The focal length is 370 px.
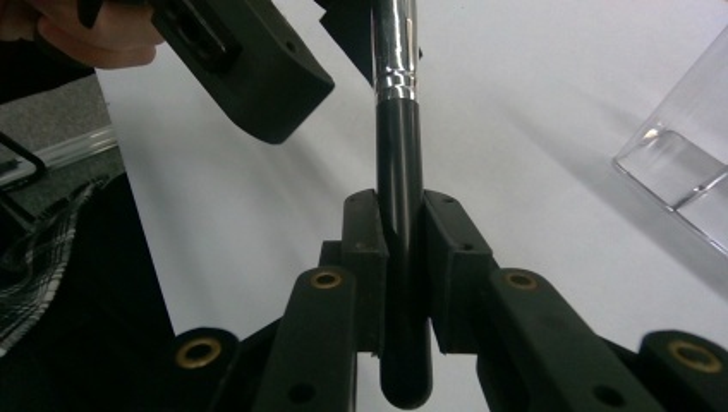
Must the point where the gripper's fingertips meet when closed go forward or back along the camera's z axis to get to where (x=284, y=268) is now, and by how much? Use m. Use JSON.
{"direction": "forward", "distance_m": 0.084}

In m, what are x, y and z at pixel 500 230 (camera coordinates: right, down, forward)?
(0.076, 0.014, 0.207)

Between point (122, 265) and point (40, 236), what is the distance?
87mm

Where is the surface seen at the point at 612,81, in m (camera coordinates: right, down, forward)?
(0.184, -0.092, 0.274)

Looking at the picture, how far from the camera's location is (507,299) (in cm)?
6.4

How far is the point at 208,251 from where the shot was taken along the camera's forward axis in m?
0.202

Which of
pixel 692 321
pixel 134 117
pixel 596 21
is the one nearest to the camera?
pixel 692 321

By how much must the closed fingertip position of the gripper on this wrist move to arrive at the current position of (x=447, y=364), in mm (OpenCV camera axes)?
(29, 66, 57)

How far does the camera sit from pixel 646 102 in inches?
10.29

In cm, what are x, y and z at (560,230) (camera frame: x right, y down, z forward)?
(11.0, 1.4, 20.6)

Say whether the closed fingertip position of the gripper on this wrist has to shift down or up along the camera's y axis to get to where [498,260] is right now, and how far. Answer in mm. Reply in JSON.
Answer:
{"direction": "down", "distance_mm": 22}

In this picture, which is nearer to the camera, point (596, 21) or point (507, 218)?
point (507, 218)

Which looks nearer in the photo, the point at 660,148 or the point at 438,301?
the point at 438,301

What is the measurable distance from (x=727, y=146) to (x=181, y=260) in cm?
27.6

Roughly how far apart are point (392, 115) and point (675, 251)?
202 mm

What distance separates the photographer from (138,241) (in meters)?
0.280

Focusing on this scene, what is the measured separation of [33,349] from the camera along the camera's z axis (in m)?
0.219

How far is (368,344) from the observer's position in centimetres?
7.4

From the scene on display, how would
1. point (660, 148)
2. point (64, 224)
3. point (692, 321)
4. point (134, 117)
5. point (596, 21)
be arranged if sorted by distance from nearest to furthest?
point (692, 321) < point (660, 148) < point (134, 117) < point (64, 224) < point (596, 21)

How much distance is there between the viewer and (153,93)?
27.1 cm

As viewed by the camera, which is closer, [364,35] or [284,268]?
[364,35]

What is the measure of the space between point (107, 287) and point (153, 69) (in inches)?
6.47

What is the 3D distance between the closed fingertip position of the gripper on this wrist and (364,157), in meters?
0.130

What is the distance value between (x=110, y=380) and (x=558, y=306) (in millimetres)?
259

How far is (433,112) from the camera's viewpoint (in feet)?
0.846

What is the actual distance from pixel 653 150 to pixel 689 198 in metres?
0.031

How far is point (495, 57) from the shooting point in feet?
0.951
